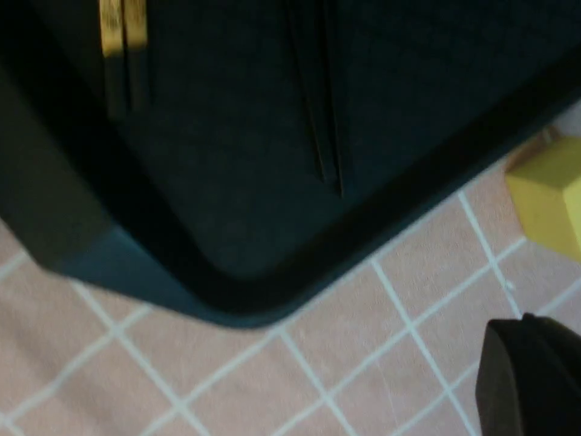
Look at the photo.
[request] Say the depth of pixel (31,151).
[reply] 156 mm
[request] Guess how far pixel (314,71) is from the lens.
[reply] 208 mm
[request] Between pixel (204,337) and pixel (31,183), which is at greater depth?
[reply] Pixel (204,337)
